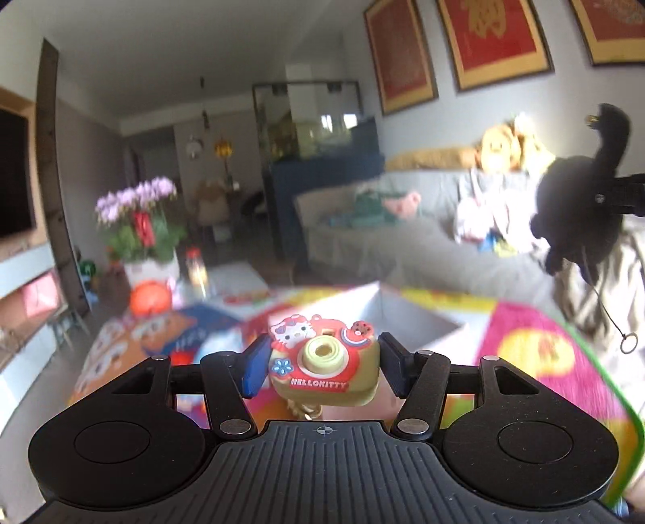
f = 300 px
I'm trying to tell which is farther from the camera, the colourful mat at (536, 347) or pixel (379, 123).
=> pixel (379, 123)
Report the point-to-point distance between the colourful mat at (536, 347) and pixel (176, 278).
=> 1.25 m
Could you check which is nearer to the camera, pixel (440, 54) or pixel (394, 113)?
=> pixel (440, 54)
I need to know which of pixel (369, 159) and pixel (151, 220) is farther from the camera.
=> pixel (369, 159)
